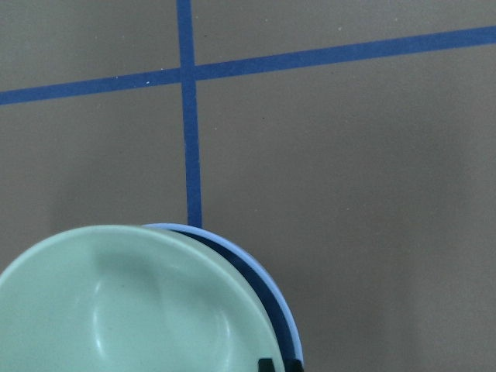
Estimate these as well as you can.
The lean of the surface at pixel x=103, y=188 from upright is 90°.
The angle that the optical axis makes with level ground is 79°.
